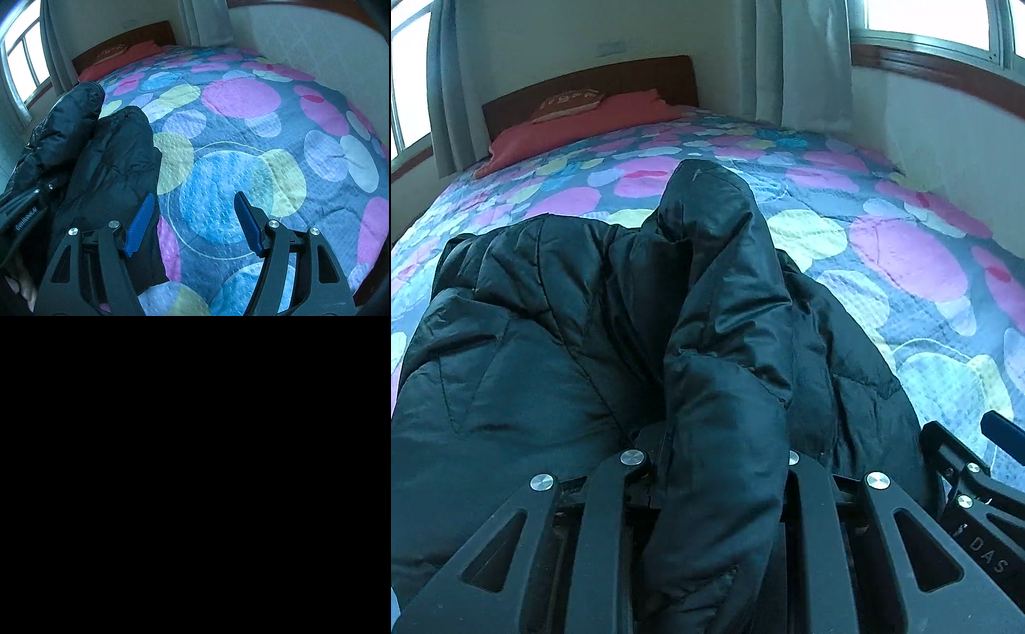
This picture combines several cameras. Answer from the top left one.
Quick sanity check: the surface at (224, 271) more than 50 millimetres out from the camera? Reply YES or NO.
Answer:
YES
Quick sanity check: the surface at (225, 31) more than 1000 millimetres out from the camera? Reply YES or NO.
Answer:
NO
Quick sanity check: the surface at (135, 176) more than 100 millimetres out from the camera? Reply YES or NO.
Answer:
YES
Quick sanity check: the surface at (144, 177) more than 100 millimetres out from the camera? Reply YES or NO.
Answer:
YES
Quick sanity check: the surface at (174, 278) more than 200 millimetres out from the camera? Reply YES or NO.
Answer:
NO
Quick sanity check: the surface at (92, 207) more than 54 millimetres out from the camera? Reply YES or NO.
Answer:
YES
